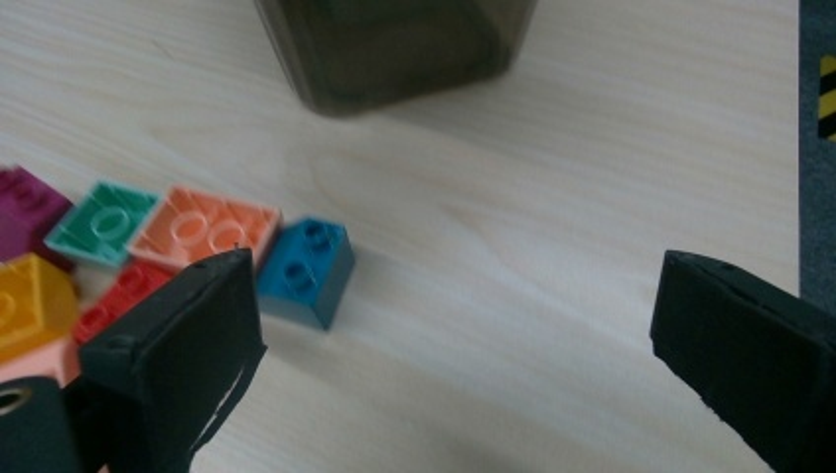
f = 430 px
1. Quick check: width of the blue brick at 308,269?
1.2 inches.
2. I need the actual distance from the teal brick at 101,221 to the orange brick at 206,225, not the on-screen one.
1.7 inches.
